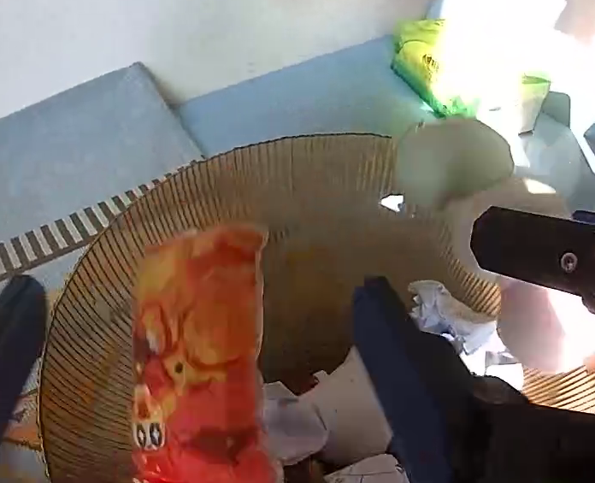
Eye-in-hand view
Point (183, 206) is at a depth of 25 cm.
Of point (237, 370) and point (506, 27), the lower depth value goes to point (237, 370).
Comparing point (223, 387) with point (339, 361), the object at greater depth is point (339, 361).
The camera's distance to point (51, 230) comes out to 31 cm.
Seen from the camera, point (494, 45) lies at a depth of 44 cm.
In the real scene, point (223, 387) and point (51, 230) are separated by 22 cm, point to point.
A string stretched from point (506, 27) to point (494, 45) would measure 2 cm.
